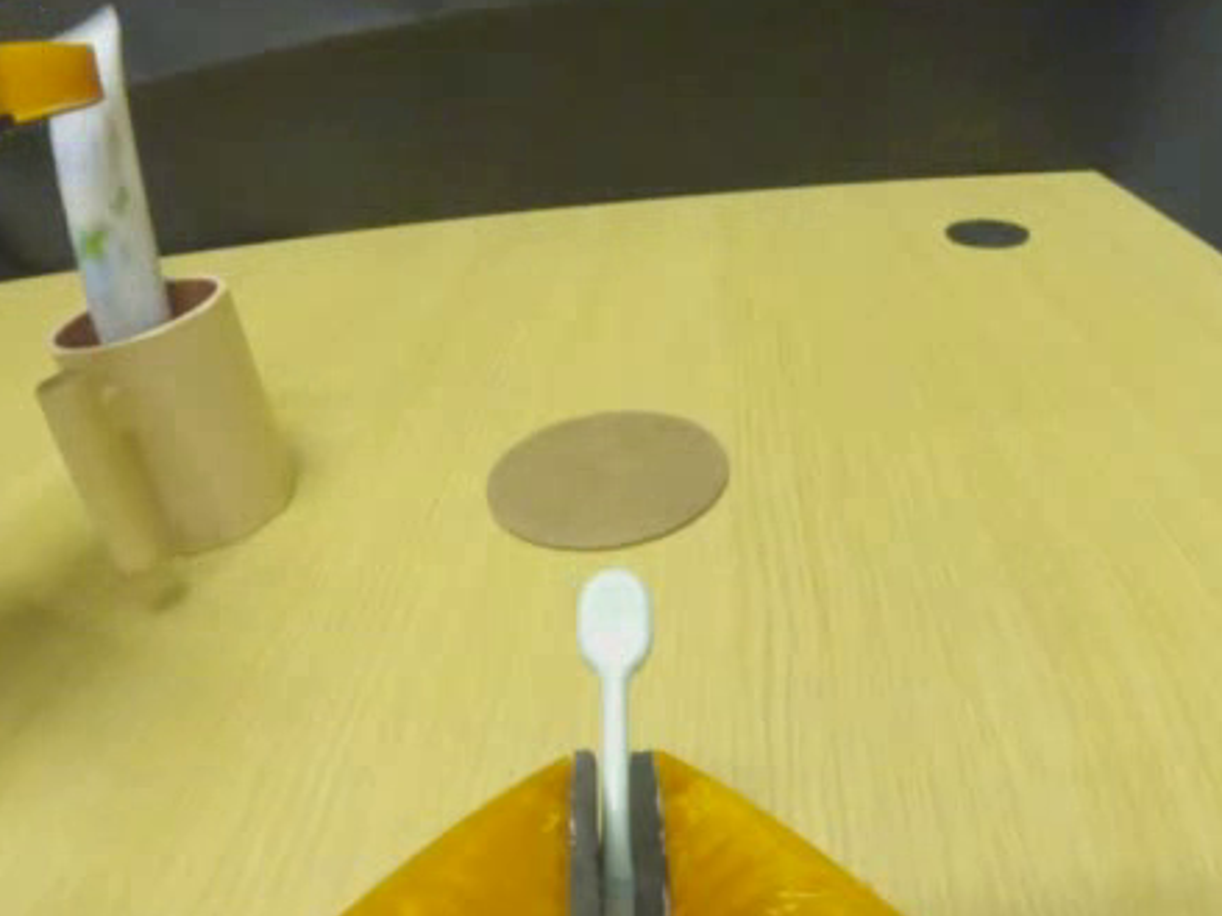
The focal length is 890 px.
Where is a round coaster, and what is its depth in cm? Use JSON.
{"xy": [608, 480], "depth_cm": 30.2}
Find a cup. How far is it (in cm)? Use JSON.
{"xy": [171, 416], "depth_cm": 25.8}
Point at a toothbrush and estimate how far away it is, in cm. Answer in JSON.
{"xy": [613, 655], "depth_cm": 13.9}
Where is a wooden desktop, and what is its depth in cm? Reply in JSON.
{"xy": [786, 647], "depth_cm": 21.6}
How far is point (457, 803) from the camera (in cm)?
17.8
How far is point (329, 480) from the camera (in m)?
0.324
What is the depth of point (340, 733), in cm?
20.1
